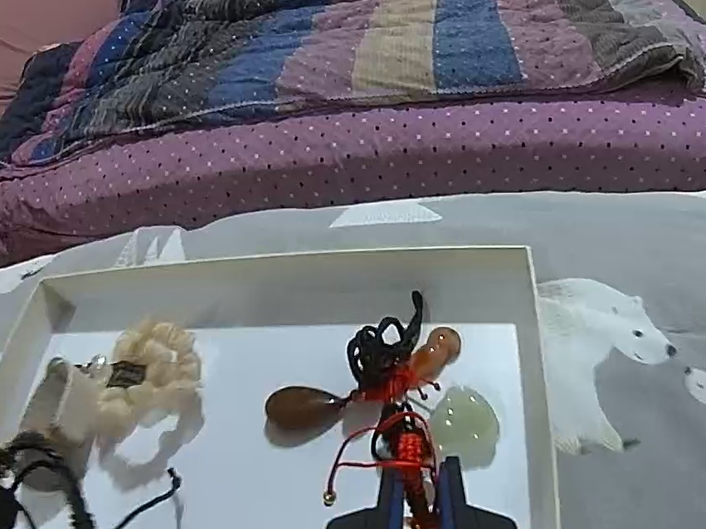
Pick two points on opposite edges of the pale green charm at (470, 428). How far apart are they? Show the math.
Real size ≈ 3.3 cm
Edge pixels: (433, 412), (497, 441)
Size in the image = sqrt((497 - 433)^2 + (441 - 412)^2) = 70 px
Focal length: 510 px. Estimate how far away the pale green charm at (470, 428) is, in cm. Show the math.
Depth = focal length * real size / size in the image = 510 * 3.3 / 70 = 24.0 cm
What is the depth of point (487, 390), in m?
0.250
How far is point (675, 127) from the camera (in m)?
0.813
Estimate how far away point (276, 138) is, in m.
0.906
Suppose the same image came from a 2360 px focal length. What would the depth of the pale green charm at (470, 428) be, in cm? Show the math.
Depth = focal length * real size / size in the image = 2360 * 3.3 / 70 = 111.3 cm
